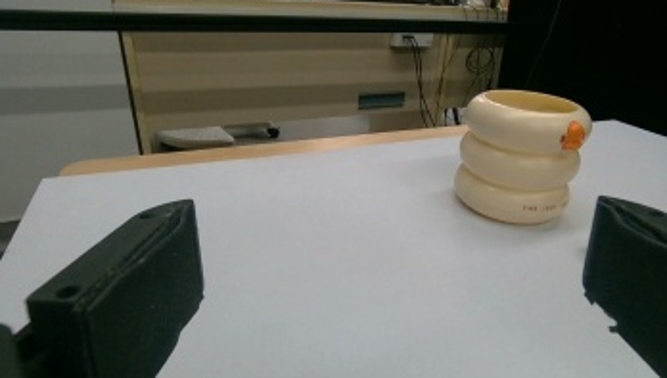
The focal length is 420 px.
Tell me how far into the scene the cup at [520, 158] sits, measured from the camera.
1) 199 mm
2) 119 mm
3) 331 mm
3)
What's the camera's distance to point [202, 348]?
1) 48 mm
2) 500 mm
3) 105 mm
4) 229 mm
4)
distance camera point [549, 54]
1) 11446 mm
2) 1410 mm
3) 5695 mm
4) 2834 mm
2)
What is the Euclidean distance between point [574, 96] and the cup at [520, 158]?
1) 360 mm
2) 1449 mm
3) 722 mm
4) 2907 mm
2)
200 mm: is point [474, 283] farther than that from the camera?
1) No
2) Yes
2)
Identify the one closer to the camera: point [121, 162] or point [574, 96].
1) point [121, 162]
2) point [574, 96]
1)
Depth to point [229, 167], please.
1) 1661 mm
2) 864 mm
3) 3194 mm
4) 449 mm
4)
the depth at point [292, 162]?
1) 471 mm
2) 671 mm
1)
